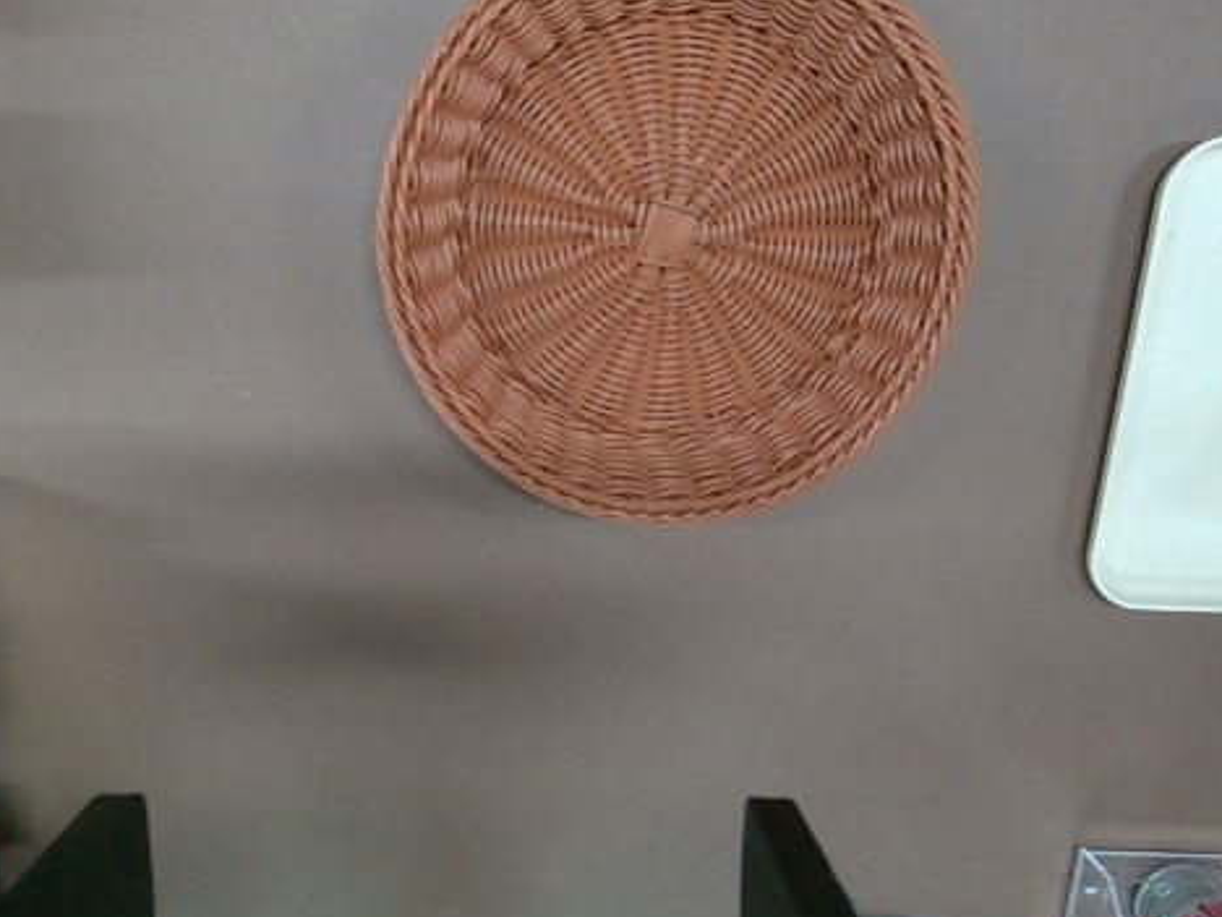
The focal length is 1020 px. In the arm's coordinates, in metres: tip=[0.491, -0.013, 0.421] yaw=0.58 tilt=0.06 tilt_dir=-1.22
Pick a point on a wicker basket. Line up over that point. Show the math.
Wicker basket: pixel (674, 212)
Where the gripper would land: (512, 423)
Offset right in the picture ≈ 0.087 m
Offset up in the picture ≈ 0.108 m
Picture right, in the arm's axes = (cos(yaw), sin(yaw)) = (cos(0.58), sin(0.58)) = (0.836, 0.548)
Picture up, in the arm's axes = (-sin(yaw), cos(yaw)) = (-0.548, 0.836)
Move = offset right · picture right + offset up · picture up = 0.087 · (0.836, 0.548) + 0.108 · (-0.548, 0.836) = (0.014, 0.138) m
Goal = tip + move = (0.491, -0.013) + (0.014, 0.138) = (0.505, 0.125) m
Length of the move = √(0.014² + 0.138²) = 0.139 m
Lined up before the move (within 0.02 m)? 0.139 ≥ 0.02, so no
